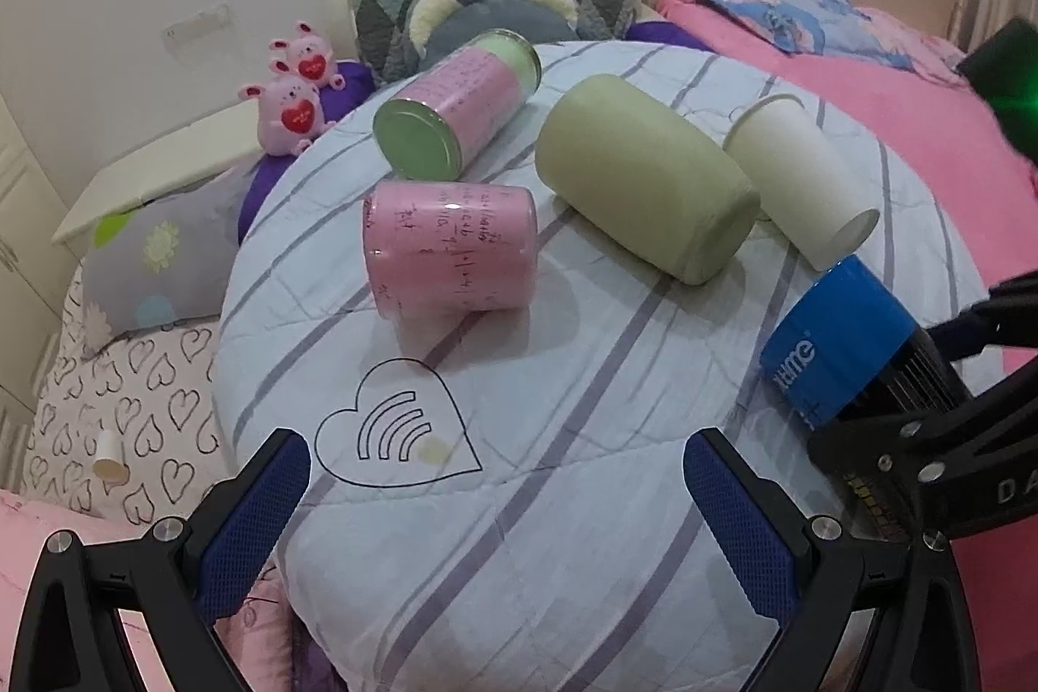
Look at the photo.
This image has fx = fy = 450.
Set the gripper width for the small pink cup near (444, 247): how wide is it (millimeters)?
70 millimeters
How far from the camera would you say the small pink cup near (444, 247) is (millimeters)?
178 millimeters
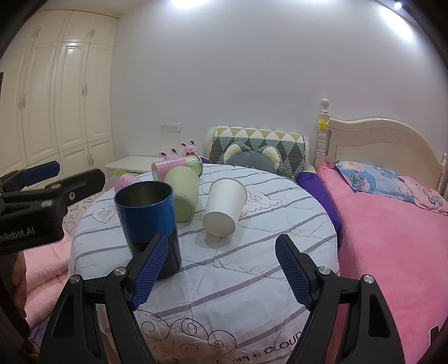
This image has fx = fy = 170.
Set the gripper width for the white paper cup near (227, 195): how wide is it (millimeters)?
57 millimeters
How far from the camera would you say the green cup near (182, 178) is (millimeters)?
321 millimeters
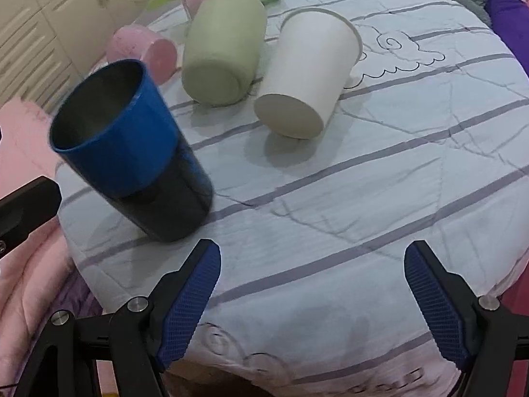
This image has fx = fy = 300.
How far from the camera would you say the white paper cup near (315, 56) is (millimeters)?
198 millimeters
